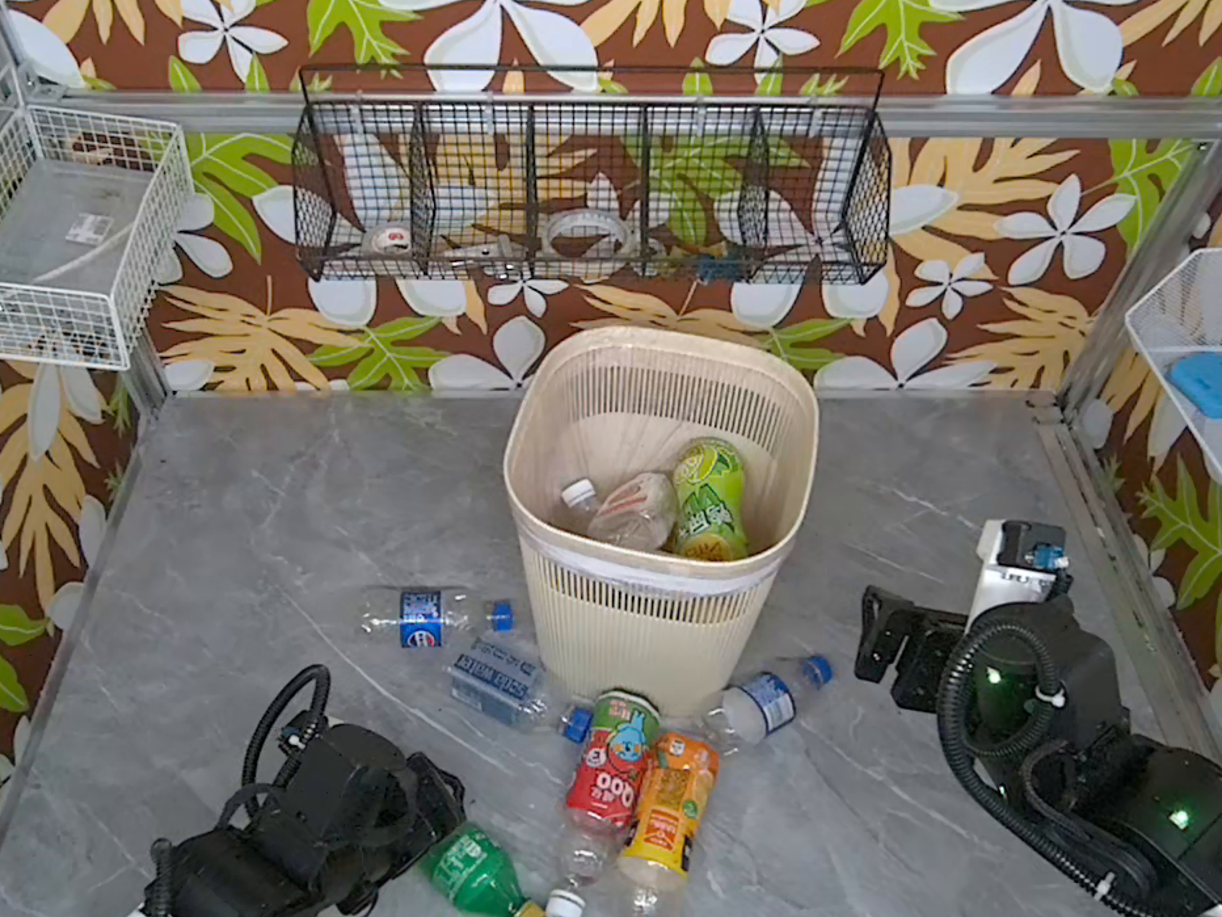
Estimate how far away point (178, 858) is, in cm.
57.5
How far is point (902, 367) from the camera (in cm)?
123.8
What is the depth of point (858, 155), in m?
0.955
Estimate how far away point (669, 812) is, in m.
0.836
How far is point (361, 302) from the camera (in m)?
1.151
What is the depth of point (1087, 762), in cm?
51.8
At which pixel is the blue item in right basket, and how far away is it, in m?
(1210, 378), 0.877 m
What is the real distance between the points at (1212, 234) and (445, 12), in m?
0.820
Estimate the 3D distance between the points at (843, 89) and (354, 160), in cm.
49.0
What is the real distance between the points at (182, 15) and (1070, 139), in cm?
87.3
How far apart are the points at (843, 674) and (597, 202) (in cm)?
55.5
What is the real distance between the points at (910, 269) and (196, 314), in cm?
85.0
